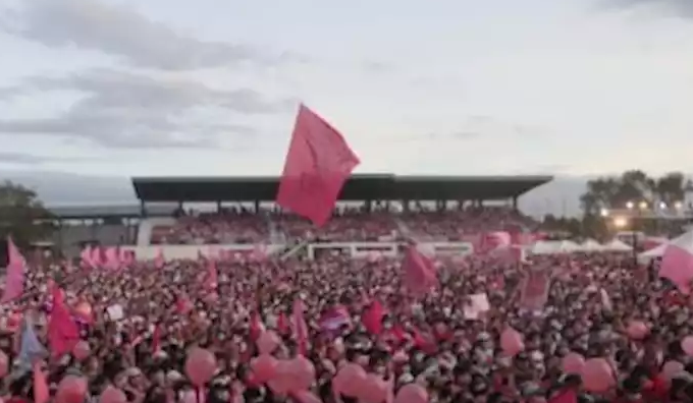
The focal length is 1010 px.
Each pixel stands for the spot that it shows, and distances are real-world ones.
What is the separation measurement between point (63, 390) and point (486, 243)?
23.4 meters

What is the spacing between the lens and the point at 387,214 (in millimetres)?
61378

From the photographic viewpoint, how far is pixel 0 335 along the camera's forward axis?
15542 millimetres

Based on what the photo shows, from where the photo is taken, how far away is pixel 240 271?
3349cm

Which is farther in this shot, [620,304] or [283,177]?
[620,304]

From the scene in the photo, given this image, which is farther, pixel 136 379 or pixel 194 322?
pixel 194 322

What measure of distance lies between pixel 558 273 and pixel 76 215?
163ft

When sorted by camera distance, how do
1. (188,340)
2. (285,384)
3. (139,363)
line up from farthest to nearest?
(188,340) > (139,363) > (285,384)

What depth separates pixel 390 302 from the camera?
20.2 metres

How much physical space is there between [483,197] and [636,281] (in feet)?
122

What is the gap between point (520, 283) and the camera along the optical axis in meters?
23.3

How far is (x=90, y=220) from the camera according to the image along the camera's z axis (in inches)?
2903

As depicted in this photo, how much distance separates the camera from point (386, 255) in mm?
43462

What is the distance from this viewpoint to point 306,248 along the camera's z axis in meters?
44.8

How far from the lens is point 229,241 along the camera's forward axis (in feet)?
170

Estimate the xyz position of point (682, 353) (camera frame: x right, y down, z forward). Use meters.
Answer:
(3.78, 1.73, 11.80)

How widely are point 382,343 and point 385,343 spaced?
4.5 inches

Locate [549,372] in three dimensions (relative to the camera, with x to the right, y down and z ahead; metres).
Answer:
(2.16, 1.84, 11.02)

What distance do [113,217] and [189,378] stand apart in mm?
65281

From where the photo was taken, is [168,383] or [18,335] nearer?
[168,383]

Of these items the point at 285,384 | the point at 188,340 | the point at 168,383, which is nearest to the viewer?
the point at 285,384

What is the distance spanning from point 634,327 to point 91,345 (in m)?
7.35

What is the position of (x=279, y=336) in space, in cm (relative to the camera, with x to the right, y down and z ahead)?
(-93, 188, 1401)
